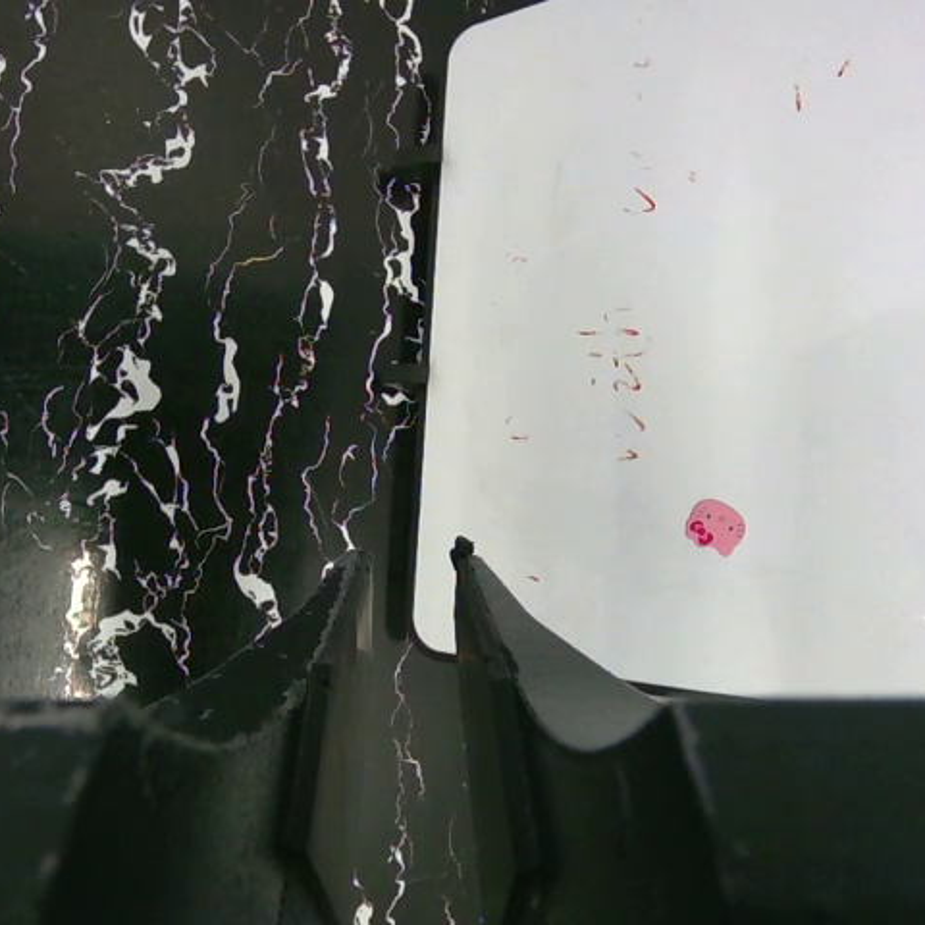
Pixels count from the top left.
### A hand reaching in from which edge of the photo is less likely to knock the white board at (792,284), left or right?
Left.

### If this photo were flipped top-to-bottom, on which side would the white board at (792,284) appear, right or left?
Right.

